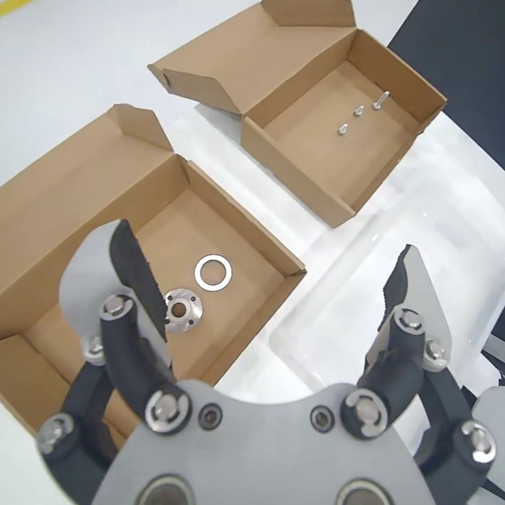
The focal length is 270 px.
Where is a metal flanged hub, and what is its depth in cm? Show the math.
Pixel: (184, 309)
Opposite edges: (183, 288), (184, 331)
Size in pixels = √((184 − 183)² + (331 − 288)²) = 43 px
Actual size ≈ 5.6 cm
Depth = focal length × actual size ÷ size in pixels = 270 × 5.6 ÷ 43 = 35.2 cm
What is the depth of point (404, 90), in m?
0.496
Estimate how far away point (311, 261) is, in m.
0.410
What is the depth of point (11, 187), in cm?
42.2
